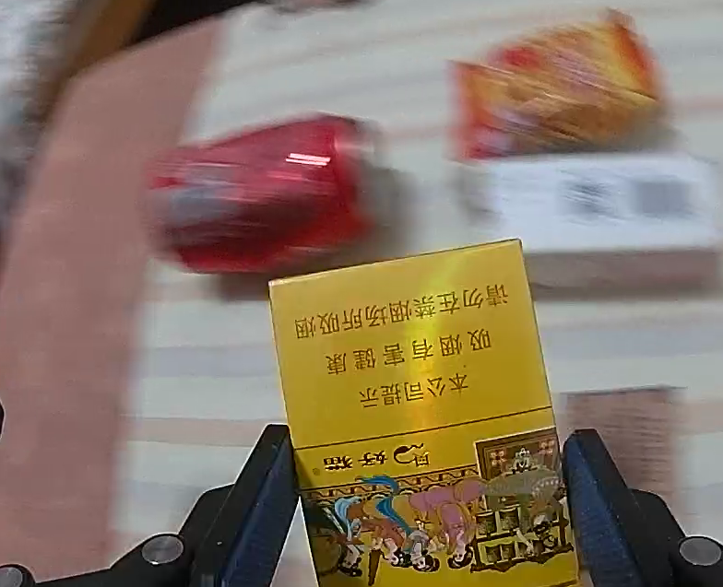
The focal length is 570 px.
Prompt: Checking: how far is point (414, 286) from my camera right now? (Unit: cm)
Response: Approximately 11.3 centimeters

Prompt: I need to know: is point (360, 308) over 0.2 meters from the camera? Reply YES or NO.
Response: NO

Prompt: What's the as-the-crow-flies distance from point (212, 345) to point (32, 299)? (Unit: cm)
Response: Approximately 18.0 centimeters

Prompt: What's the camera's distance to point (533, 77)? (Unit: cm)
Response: Approximately 26.5 centimeters

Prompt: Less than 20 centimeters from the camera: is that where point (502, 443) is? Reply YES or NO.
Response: YES

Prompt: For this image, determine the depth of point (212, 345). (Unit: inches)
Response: Approximately 11.6 inches

